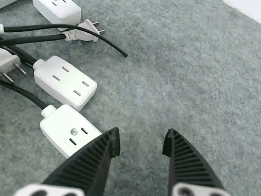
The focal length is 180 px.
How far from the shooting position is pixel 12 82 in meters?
0.17

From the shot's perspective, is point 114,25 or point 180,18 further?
point 180,18

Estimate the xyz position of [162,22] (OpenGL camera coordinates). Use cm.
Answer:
(4.1, 11.3, -27.6)

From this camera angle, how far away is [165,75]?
9.18 inches

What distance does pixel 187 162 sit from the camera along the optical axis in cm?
9.6

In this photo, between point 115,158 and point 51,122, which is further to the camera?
point 115,158

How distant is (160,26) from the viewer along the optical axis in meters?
0.27

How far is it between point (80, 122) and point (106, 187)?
2.37 inches

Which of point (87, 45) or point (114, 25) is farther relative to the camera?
point (114, 25)

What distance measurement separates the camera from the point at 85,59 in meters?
0.20

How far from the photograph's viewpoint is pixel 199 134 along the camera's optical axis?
214mm

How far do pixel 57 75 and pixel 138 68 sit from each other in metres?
0.10

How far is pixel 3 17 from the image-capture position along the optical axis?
0.19 metres

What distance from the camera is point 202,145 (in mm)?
208

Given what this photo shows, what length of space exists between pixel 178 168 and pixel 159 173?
0.308 feet

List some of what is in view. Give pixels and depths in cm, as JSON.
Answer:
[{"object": "socket", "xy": [69, 130], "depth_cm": 15.0}]

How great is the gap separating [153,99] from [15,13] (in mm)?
178

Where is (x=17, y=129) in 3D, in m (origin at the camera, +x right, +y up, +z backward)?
(-0.097, -0.026, -0.153)
